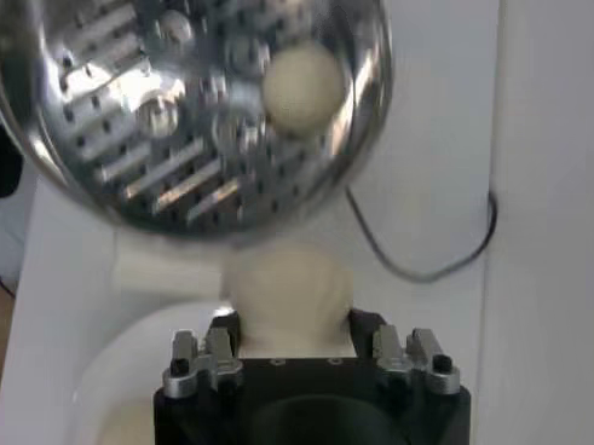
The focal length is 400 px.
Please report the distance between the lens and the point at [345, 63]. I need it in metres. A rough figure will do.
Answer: 0.34
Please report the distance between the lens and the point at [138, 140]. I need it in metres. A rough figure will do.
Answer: 0.34
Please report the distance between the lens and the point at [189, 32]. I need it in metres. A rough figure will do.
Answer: 0.36
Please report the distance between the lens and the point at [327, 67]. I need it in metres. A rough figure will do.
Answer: 0.33
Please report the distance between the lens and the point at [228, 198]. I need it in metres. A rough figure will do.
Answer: 0.35
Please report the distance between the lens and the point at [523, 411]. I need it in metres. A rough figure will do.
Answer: 0.55
